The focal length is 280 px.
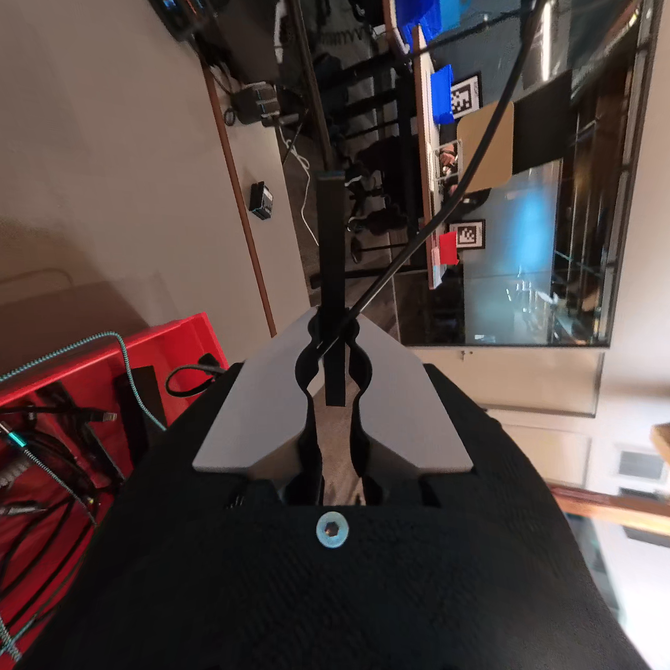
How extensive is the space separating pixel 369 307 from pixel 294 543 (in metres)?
3.17

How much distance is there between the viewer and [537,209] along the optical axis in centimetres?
308.7

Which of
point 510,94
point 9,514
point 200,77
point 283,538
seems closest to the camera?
point 283,538

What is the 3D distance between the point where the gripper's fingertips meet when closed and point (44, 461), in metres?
0.34

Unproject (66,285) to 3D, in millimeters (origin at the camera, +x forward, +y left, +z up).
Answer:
(305, 291, 54)

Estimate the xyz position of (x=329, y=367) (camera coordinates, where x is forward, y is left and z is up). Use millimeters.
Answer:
(137, 3, -16)

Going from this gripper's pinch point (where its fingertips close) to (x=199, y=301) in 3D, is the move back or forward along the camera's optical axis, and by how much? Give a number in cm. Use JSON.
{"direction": "forward", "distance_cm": 29.6}

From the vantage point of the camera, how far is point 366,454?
7.1 cm

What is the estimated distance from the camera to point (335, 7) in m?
2.21

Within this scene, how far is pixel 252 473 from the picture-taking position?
0.06 metres

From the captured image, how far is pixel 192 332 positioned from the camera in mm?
354

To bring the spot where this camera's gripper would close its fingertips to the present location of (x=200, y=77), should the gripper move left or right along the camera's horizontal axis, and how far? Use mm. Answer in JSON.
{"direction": "left", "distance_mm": 217}

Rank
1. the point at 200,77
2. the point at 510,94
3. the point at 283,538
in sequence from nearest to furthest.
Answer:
the point at 283,538 < the point at 510,94 < the point at 200,77

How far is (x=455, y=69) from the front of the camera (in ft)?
9.45

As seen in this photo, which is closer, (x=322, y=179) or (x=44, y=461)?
(x=322, y=179)

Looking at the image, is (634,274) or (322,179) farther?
(634,274)

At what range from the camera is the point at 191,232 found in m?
0.44

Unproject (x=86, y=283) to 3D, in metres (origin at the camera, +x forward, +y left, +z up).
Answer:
(0.319, 0.283, 0.058)

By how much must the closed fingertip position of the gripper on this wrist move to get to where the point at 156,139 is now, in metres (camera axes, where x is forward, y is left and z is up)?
(0.239, 0.248, 0.259)

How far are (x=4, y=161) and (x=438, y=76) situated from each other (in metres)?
1.98

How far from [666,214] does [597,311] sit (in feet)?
3.38

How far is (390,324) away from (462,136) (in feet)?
8.87

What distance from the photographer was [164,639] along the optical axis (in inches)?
1.53

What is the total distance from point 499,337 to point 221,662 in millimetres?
4292

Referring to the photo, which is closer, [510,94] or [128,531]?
[128,531]

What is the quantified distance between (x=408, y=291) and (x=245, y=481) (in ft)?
13.60

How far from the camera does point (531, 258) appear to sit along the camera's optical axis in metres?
3.26
